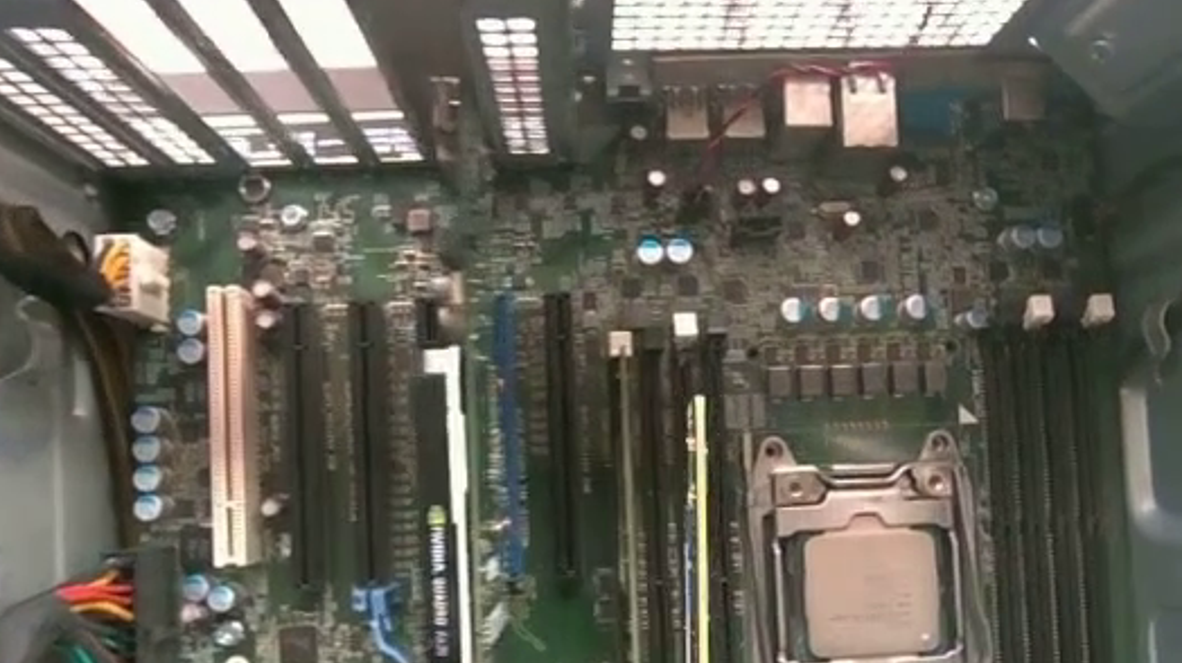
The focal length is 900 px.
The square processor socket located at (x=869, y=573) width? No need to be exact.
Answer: 44 millimetres.
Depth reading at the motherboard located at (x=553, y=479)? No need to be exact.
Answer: 283 millimetres.
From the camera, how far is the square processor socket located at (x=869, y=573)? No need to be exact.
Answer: 286 millimetres.
